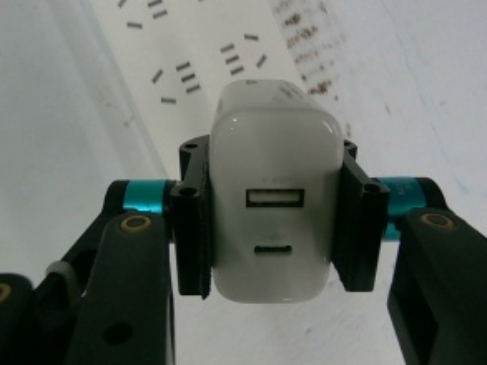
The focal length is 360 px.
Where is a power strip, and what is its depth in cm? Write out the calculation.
Pixel: (191, 32)
Endpoints: (123, 73), (268, 8)
Apparent size = √((268 − 123)² + (73 − 8)²) = 159 px
True size ≈ 8.4 cm
Distance from the camera = focal length × true size / apparent size = 360 × 8.4 / 159 = 19.0 cm
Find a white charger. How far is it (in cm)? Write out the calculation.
Pixel: (276, 145)
Endpoints: (213, 191), (336, 191)
Apparent size = 336 − 213 = 123 px
True size ≈ 3.1 cm
Distance from the camera = focal length × true size / apparent size = 360 × 3.1 / 123 = 9.1 cm
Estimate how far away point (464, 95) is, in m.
0.237
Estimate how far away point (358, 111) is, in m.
0.228
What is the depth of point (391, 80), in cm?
23.1
